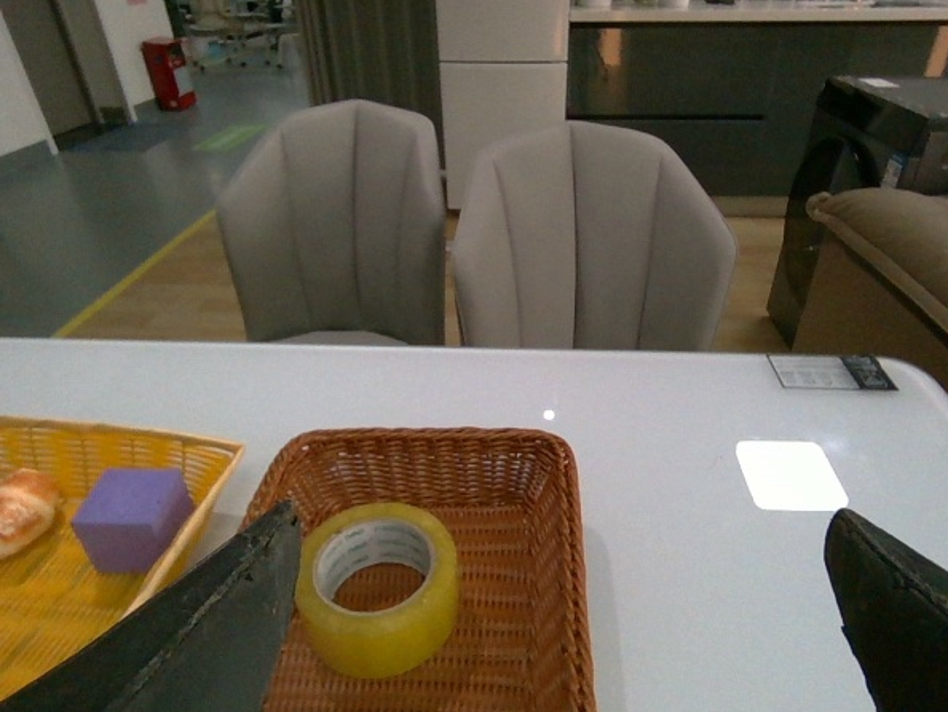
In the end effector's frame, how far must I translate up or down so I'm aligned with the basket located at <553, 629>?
The up/down offset of the basket located at <553, 629> from the tool axis, in the end effector's frame, is 286 millimetres down.
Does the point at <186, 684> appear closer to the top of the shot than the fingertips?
No.
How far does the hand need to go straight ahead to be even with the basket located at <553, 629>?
The axial distance from the jaws to the basket located at <553, 629> is 209 millimetres.
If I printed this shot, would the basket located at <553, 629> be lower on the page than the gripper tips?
Yes.
